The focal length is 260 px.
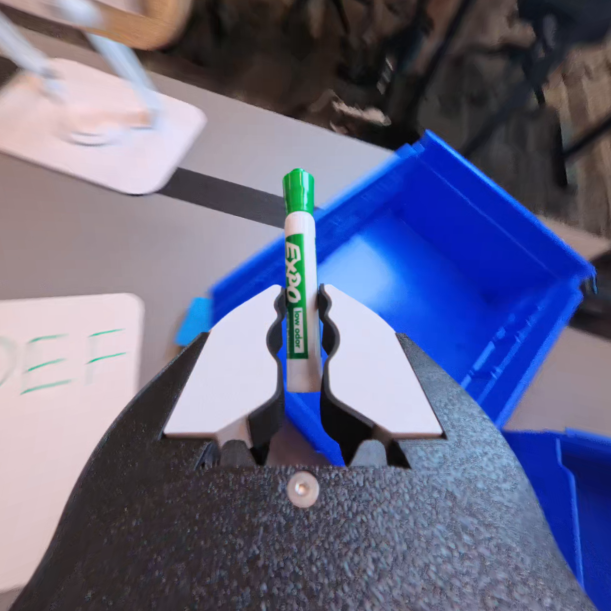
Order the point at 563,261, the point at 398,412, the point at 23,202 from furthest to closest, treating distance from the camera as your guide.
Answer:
1. the point at 23,202
2. the point at 563,261
3. the point at 398,412

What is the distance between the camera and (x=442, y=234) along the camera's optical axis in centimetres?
33.6

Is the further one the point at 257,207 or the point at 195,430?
the point at 257,207

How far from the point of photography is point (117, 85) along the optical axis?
358 millimetres

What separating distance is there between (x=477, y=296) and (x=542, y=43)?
1.173ft

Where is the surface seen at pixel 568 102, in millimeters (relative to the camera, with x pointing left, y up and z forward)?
(-1854, 1430, 1865)

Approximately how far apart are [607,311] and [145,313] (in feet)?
1.980

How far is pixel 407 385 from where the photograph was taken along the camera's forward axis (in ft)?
0.247

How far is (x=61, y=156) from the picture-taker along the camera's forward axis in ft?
1.023

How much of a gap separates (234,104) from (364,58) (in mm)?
1667

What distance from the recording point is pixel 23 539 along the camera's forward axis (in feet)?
0.669

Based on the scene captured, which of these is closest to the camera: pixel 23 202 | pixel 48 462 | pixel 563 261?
pixel 48 462

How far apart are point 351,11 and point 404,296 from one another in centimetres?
240.2

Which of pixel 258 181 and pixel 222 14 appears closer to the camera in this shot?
pixel 258 181

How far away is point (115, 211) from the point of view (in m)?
0.304

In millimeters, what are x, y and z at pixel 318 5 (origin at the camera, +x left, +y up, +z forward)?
(-79, 1789, 1562)

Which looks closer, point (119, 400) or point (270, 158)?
point (119, 400)

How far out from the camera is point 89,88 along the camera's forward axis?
34.6cm

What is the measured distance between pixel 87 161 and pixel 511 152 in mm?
2125

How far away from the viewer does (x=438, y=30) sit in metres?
1.682

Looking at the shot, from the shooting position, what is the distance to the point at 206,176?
340 millimetres

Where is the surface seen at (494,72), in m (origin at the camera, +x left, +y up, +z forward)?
(-1.287, 1.583, 1.797)

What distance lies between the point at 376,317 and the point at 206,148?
0.369 m
